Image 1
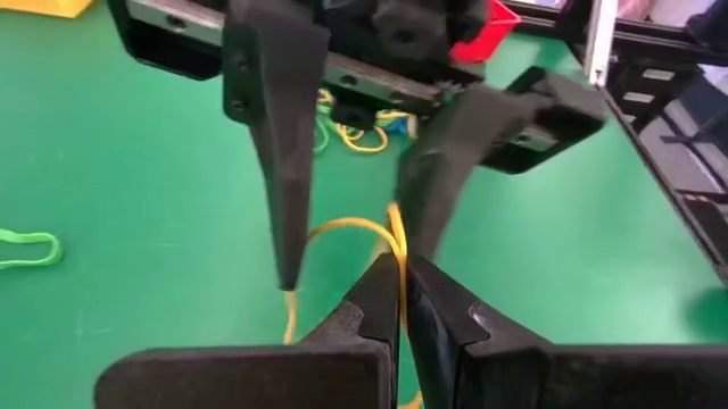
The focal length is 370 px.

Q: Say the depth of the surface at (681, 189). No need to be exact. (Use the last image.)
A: Roughly 179 centimetres.
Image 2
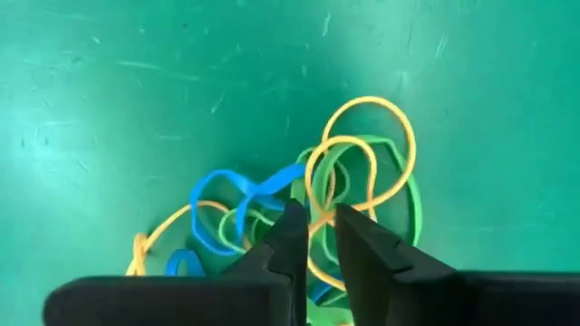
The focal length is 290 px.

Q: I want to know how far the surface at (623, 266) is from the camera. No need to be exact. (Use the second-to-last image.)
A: Roughly 29 centimetres.
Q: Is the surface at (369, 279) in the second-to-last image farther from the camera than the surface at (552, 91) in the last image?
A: No.
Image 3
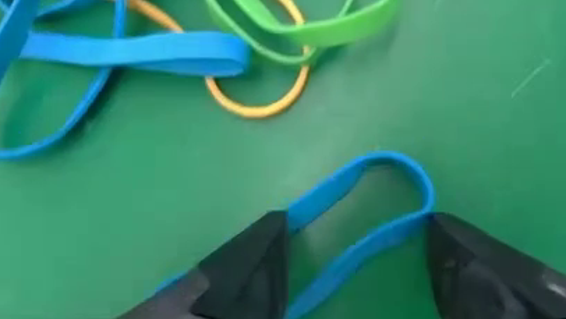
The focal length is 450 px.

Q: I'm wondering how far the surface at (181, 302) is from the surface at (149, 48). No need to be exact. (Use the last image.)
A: Roughly 6 centimetres.
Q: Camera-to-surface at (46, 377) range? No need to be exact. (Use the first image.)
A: Roughly 19 centimetres.
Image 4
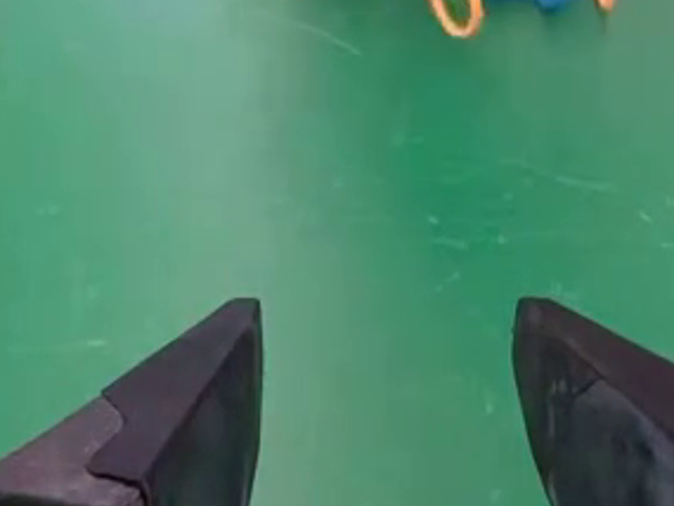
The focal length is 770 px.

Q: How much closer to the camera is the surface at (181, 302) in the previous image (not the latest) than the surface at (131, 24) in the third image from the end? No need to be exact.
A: 6 centimetres.
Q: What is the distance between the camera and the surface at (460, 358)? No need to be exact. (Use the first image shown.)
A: Roughly 6 centimetres.
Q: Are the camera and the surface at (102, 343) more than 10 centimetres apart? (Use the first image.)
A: Yes.
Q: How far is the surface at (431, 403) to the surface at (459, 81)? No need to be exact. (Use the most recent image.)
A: Roughly 12 centimetres.
